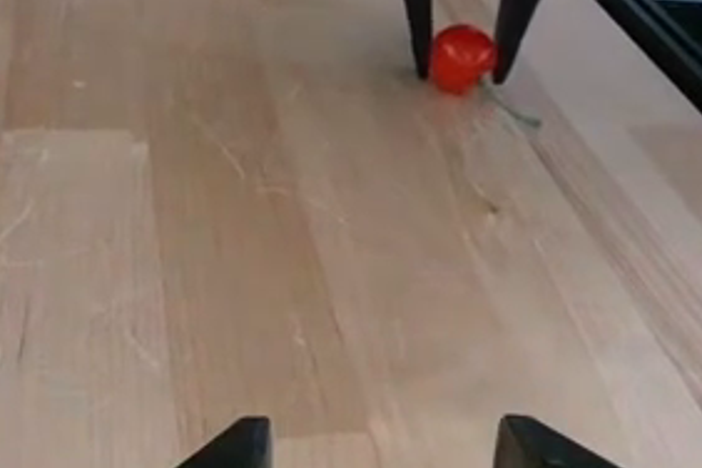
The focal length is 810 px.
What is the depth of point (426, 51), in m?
0.317
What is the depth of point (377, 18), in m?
0.359
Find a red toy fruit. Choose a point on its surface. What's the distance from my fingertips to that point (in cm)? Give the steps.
Where the fingertips would meet: pixel (370, 458), depth ≈ 11.0 cm
Red toy fruit: pixel (464, 46), depth ≈ 31.1 cm
Ahead = object depth − fingertip depth = 31.1 − 11.0 = 20.1 cm
Right of the fingertips ≈ 5.5 cm
Down from the fingertips ≈ -12.4 cm
Distance = √(ahead² + right² + down²) = √(20.1² + 5.5² + (-12.4)²) = 24.2 cm
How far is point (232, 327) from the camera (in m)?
0.215
